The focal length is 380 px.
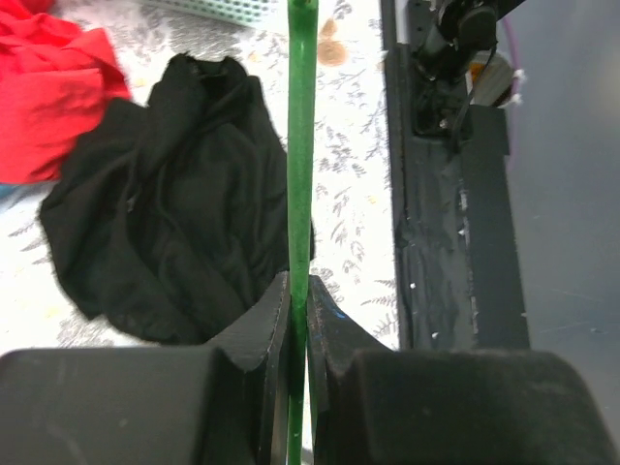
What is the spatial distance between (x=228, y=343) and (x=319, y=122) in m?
0.376

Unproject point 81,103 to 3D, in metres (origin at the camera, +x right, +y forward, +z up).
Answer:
(-0.207, 0.353, 0.125)

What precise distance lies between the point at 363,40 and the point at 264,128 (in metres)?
0.198

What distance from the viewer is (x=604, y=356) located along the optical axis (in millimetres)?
374

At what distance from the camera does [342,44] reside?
460 millimetres

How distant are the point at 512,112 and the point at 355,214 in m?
0.243

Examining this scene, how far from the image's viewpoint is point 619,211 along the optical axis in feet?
1.393

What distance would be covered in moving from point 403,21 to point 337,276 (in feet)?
1.129

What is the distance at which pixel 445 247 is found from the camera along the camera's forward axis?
393 millimetres

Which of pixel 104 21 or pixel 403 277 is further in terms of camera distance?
pixel 104 21

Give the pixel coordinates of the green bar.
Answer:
(301, 146)

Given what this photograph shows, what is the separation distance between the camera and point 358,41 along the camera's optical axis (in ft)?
1.519

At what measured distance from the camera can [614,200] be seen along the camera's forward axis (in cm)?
42.8

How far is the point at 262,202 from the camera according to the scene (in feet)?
1.123

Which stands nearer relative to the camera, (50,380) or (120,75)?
(50,380)

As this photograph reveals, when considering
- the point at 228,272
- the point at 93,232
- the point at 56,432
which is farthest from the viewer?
the point at 93,232

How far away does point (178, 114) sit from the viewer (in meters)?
0.328

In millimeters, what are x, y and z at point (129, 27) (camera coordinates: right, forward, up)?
(-201, 437, 242)
